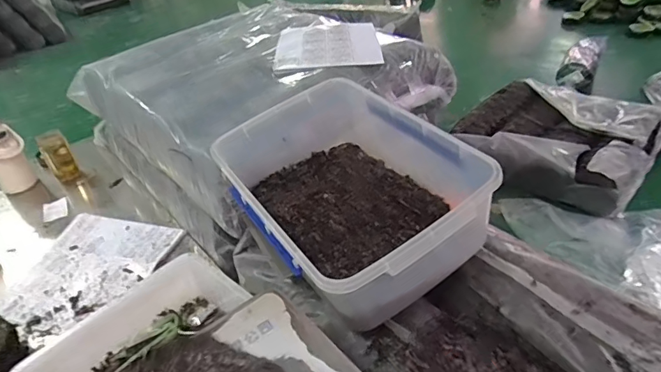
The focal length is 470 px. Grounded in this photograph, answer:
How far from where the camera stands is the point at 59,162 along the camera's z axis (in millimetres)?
1314

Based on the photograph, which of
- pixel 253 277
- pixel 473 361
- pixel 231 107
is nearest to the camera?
pixel 473 361

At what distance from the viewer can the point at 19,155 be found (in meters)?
1.317

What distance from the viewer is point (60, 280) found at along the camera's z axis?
106.5 cm

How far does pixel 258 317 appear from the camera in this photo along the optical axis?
0.590 m

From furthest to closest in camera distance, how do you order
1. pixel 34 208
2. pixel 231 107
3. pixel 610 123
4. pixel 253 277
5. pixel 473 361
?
pixel 610 123, pixel 34 208, pixel 231 107, pixel 253 277, pixel 473 361

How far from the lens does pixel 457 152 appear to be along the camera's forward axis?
26.89 inches

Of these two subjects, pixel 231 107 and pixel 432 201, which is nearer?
pixel 432 201

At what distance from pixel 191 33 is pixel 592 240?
159.7 cm

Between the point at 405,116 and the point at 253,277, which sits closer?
the point at 405,116

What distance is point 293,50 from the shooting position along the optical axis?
1.224m

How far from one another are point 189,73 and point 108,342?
0.657 m

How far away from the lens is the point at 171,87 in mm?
1117

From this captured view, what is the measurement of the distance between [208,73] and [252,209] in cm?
60.4

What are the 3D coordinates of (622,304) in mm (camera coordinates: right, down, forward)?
(416, 169, 665)

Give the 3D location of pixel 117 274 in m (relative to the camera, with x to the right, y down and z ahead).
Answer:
(-0.484, 0.200, 1.058)

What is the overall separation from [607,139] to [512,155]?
434 mm

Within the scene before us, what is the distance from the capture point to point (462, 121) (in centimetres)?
236.1

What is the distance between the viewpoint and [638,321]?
643 millimetres

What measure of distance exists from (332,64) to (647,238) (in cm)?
145.0

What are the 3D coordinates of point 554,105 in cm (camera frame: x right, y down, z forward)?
(112.7, -40.6, 234.6)

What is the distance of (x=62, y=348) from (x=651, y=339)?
2.990 feet

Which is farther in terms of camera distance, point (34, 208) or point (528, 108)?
point (528, 108)
